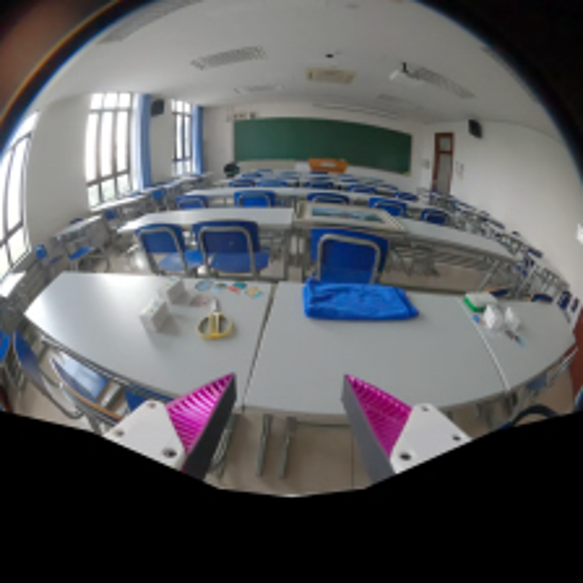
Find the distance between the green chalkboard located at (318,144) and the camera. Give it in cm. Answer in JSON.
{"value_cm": 561.6}

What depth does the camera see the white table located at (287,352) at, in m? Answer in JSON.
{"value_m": 0.449}

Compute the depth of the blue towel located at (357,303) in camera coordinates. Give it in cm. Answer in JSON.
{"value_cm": 57.2}

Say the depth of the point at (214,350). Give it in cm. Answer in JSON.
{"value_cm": 44.6}

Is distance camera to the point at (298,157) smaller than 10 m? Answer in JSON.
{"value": true}

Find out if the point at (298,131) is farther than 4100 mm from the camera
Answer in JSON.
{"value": true}

